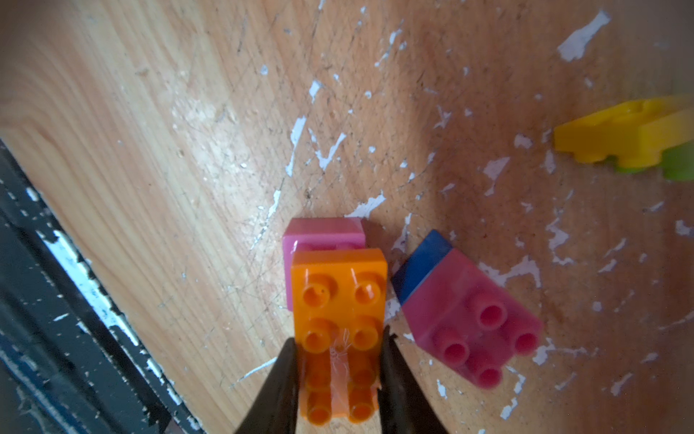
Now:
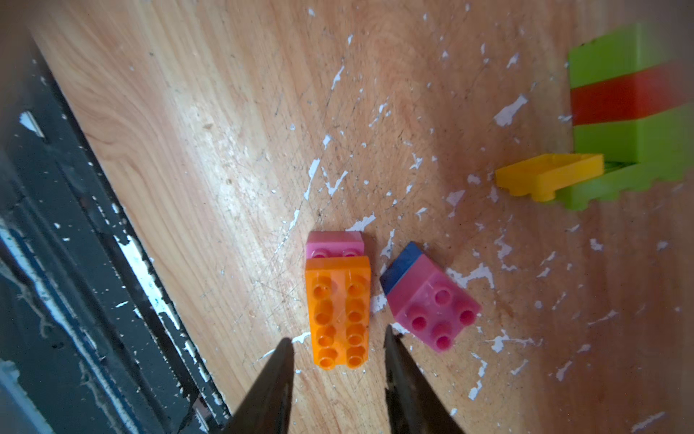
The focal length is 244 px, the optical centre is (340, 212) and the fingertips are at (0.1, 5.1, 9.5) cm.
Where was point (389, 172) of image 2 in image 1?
[403, 134]
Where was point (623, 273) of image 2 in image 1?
out of view
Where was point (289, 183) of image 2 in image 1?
[265, 154]
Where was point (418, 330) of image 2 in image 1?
[454, 362]
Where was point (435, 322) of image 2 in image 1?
[473, 346]
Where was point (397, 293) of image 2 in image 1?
[418, 301]
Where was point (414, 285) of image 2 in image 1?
[442, 291]
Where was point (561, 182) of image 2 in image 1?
[672, 139]
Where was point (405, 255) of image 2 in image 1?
[426, 249]
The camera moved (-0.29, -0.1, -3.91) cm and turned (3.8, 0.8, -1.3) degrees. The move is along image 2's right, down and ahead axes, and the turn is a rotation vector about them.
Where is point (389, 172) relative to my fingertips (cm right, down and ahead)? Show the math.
In image 1: (403, 134)
Lens distortion: small
Without the rotation = (403, 134) rotated by (-3.8, -0.8, 1.3) degrees = (400, 153)
Shift in y = 153 − 172 = -19 px
Pixels from centre = 153 − 212 = -59 px
Depth = (focal length × move down − pixels from centre × move ahead) / shift = (244 × (-0.1) − (-59) × (-3.91)) / (-19) = (-24.4 − 230.69) / (-19) = -255.09 / (-19) = 13.4 cm
Right of the camera ≈ 2.7 cm
Down from the camera ≈ -2.0 cm
Offset = (right, down, depth) − fingertips = (2.7, -2.0, 13.4) − (0.1, 5.1, 9.5) = (2.6, -7.1, 3.9) cm
Between the fingers? no
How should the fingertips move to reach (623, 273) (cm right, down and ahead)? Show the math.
In image 1: out of view, so can't triangulate
Depth ≈ 16.2 cm
Right of the camera ≈ 18.9 cm
Down from the camera ≈ 3.8 cm
Offset = (right, down, depth) − fingertips = (18.9, 3.8, 16.2) − (0.1, 5.1, 9.5) = (18.8, -1.3, 6.7) cm
Between the fingers? no
